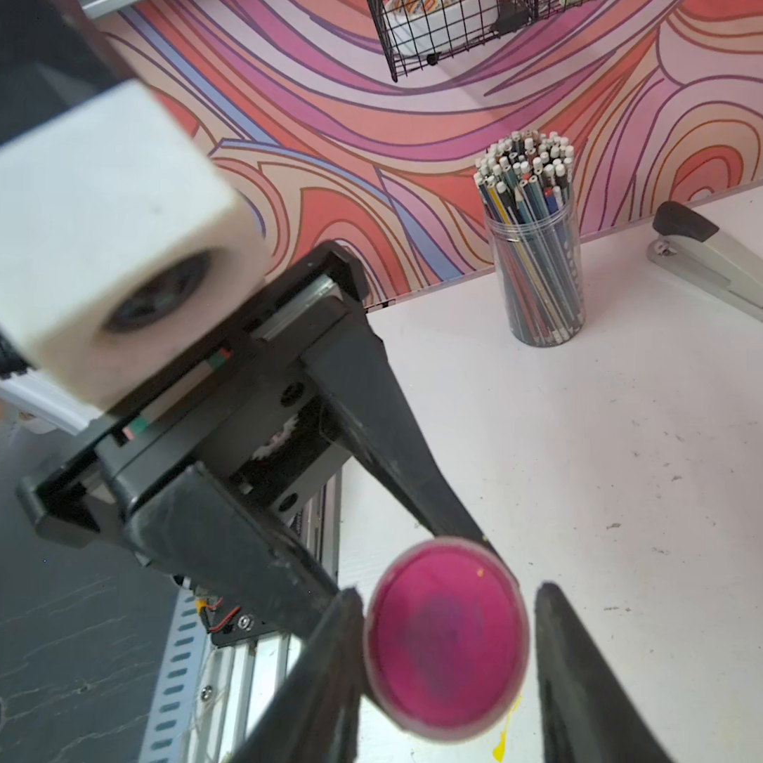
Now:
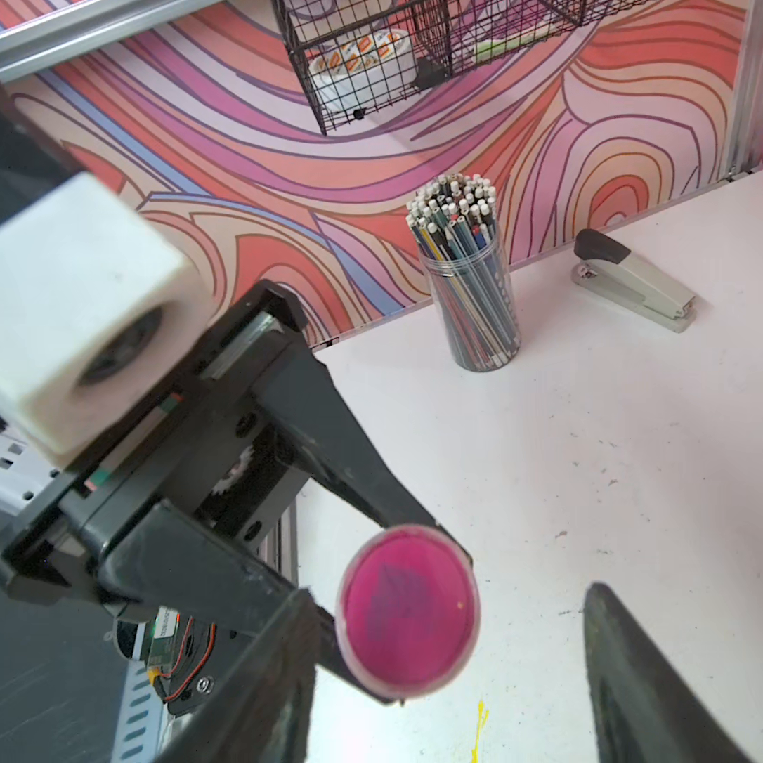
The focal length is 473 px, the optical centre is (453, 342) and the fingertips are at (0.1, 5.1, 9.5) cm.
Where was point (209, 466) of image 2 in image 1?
[250, 430]
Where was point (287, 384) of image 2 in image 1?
[339, 357]
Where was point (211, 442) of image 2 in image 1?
[254, 407]
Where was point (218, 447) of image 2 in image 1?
[261, 412]
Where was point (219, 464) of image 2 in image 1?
[261, 430]
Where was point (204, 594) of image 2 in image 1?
[228, 571]
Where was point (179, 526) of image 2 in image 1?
[210, 494]
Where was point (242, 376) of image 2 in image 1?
[294, 342]
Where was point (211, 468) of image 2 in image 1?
[252, 433]
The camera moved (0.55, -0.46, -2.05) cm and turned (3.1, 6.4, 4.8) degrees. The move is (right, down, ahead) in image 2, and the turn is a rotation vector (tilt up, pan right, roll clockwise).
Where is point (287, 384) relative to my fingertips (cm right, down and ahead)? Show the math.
Match in image 1: (339, 357)
Lens distortion: small, but non-square pixels can throw off triangulation
Depth by eye ≈ 14.7 cm
Right of the camera = (x - centre x) × depth / focal length = (287 - 453) × 14.7 / 473 = -5.2 cm
Down from the camera = (y - centre y) × depth / focal length = (384 - 342) × 14.7 / 473 = 1.3 cm
From the fingertips = (right, down, depth) - fingertips = (-5.2, 1.3, 14.7) - (0.1, 5.1, 9.5) = (-5.3, -3.8, 5.2) cm
If I closed now, would that point be between the fingertips? no
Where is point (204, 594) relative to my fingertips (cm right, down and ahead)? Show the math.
Match in image 1: (228, 571)
Lens distortion: small, but non-square pixels can throw off triangulation
Depth by eye ≈ 11.8 cm
Right of the camera ≈ -6.2 cm
Down from the camera ≈ 5.9 cm
From the fingertips = (right, down, depth) - fingertips = (-6.2, 5.9, 11.8) - (0.1, 5.1, 9.5) = (-6.3, 0.8, 2.3) cm
If I closed now, would that point be between the fingertips? no
